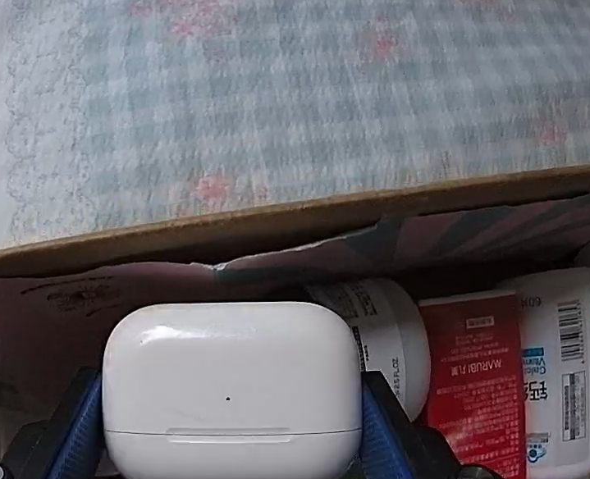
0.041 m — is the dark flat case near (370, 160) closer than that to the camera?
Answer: I don't see a dark flat case.
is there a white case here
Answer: yes
